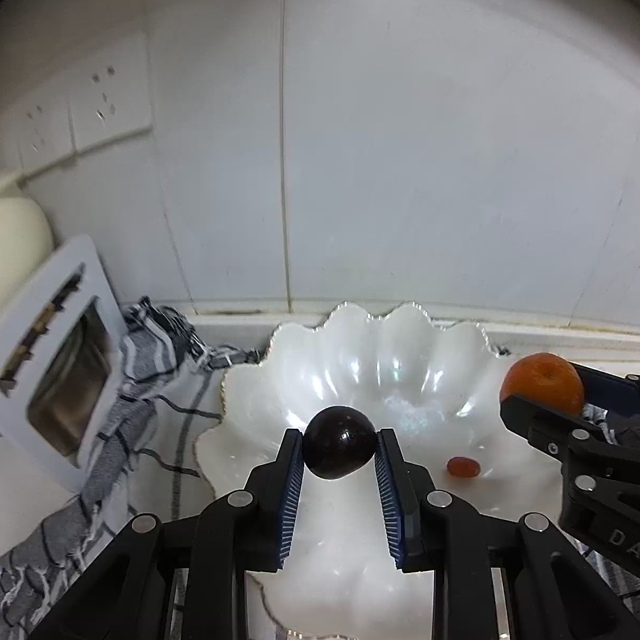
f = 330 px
(1) Answer true or false: the small red fruit near column 462, row 466 is to the left of the dark plum.
Solution: false
(2) Scanning the image like a line of English text, which would you come to first, the dark plum or the small red fruit near column 462, row 466?
Solution: the dark plum
